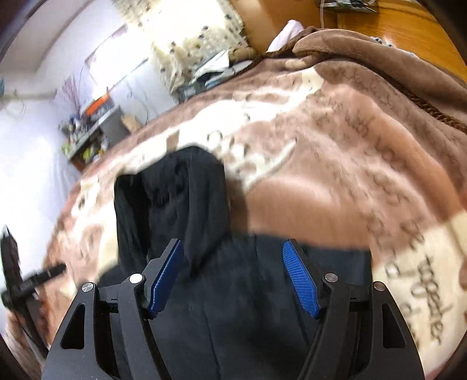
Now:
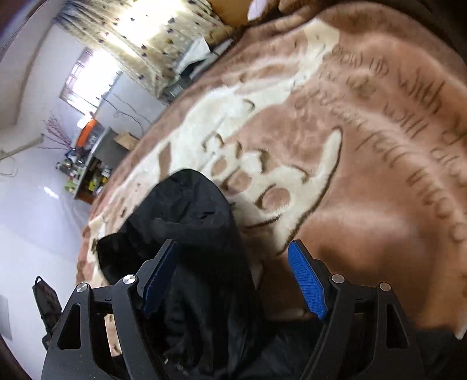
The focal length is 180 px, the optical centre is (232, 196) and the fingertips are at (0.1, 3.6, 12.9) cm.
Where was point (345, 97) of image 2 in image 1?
[307, 123]
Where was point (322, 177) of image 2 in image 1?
[278, 162]
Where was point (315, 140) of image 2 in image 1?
[280, 144]
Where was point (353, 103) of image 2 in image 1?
[311, 127]
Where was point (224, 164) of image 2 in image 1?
[220, 150]
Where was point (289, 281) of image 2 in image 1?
[244, 210]
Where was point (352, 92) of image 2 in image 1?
[313, 121]
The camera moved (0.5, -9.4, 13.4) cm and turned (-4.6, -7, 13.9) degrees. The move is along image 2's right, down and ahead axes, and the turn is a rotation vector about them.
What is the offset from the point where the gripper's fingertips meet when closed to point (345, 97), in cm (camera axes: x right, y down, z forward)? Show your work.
In image 1: (307, 123)
Lens distortion: too large to triangulate
Depth ≈ 19.0 cm
Right of the camera ≈ 16.1 cm
Down from the camera ≈ -14.1 cm
Offset = (right, down, depth) − fingertips = (16.1, -14.1, 19.0) − (0.1, 3.6, 12.9) = (16.0, -17.7, 6.1) cm
Between the fingers? no
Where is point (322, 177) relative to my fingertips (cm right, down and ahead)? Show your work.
In image 1: (278, 162)
Lens distortion: small
Corrected for the turn = (278, 162) rotated by (4.6, 7, -13.9) degrees = (291, 132)
Disparity in y = 132 − 177 = -45 px
Pixels from centre = 132 − 196 = -64 px
Depth = (focal length × move down − pixels from centre × move ahead) / disparity = (180 × (-9.4) − (-64) × 13.4) / (-45) = (-1692 − (-857.6)) / (-45) = -834.4 / (-45) = 18.5 cm
Right of the camera ≈ 10.3 cm
Down from the camera ≈ -2.1 cm
Offset = (right, down, depth) − fingertips = (10.3, -2.1, 18.5) − (0.1, 3.6, 12.9) = (10.2, -5.7, 5.6) cm
Between the fingers? no
